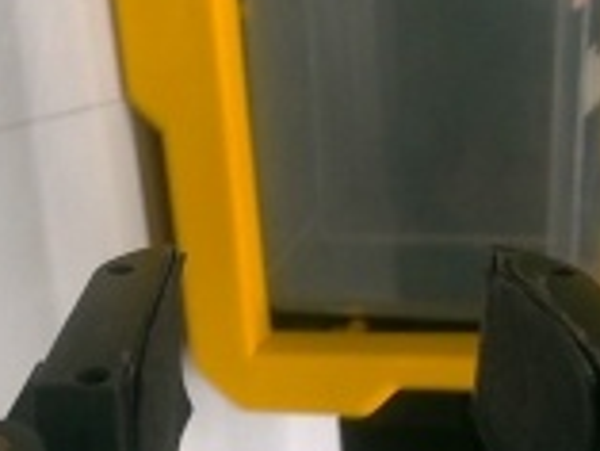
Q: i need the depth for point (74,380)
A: Roughly 74 mm from the viewpoint.
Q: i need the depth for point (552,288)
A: Roughly 95 mm from the viewpoint.
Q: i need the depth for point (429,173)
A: Roughly 189 mm from the viewpoint.
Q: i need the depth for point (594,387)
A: Roughly 78 mm from the viewpoint.
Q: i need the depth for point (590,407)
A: Roughly 77 mm from the viewpoint.
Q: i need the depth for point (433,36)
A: Roughly 181 mm from the viewpoint.
